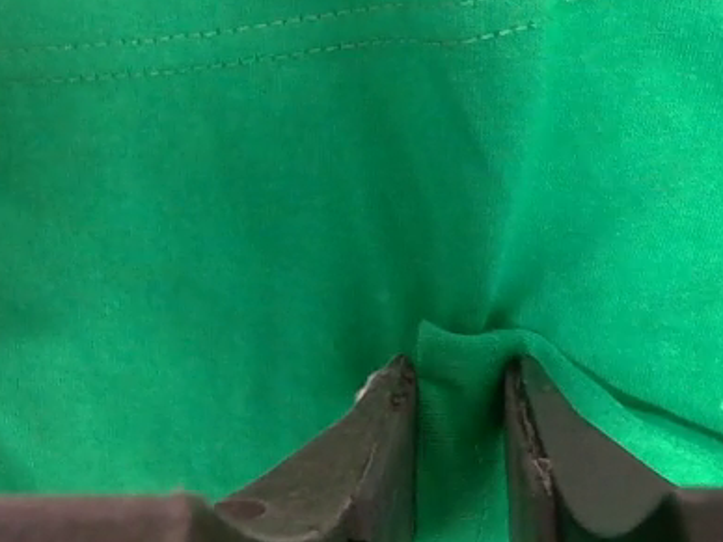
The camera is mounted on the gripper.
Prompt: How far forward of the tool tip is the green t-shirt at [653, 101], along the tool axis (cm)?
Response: 2.4 cm

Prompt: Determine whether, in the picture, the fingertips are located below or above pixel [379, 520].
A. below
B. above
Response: B

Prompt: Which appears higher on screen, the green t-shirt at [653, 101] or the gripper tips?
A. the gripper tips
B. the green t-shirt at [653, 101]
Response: B

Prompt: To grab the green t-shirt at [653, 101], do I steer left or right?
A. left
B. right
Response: B

